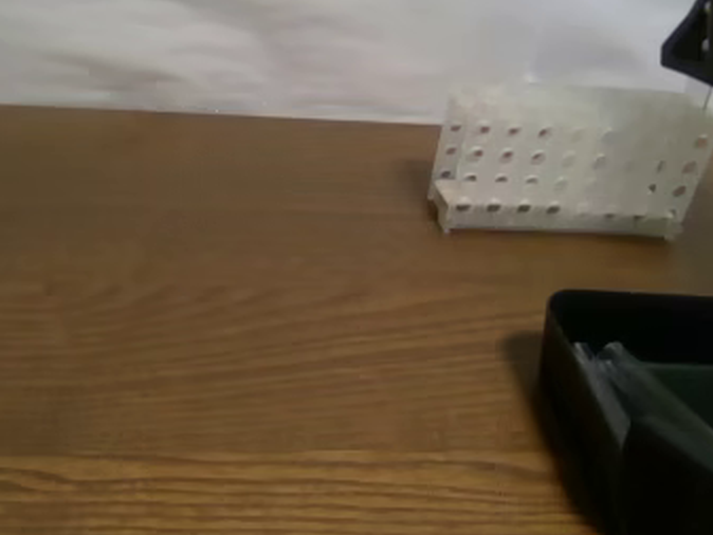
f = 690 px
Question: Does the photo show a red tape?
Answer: no

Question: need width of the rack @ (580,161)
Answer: 10.4 cm

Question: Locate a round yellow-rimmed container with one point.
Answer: no round yellow-rimmed container visible

